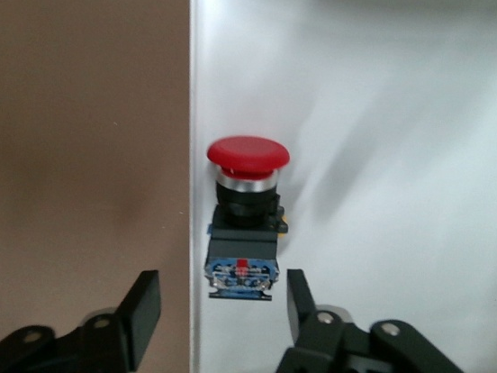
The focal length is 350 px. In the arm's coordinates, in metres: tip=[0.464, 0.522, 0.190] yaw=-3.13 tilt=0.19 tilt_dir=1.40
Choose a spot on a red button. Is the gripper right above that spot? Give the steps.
Red button: pixel (246, 210)
Spot straight below the gripper: (230, 219)
Offset right in the image ~ 0.010 m
Offset up in the image ~ 0.007 m
Image right, in the arm's axes = (cos(yaw), sin(yaw)) = (cos(-3.13), sin(-3.13)) = (-1.000, -0.012)
Image up, in the arm's axes = (-sin(yaw), cos(yaw)) = (0.012, -1.000)
Move = offset right * image right + offset up * image up = 0.010 * (-1.000, -0.012) + 0.007 * (0.012, -1.000) = (-0.010, -0.007) m
Target = tip + move = (0.464, 0.522) + (-0.010, -0.007) = (0.454, 0.515) m
Distance to move = sqrt((-0.010)**2 + (-0.007)**2) = 0.012 m
Lined up (within 0.02 m)? 0.012 < 0.02, so yes
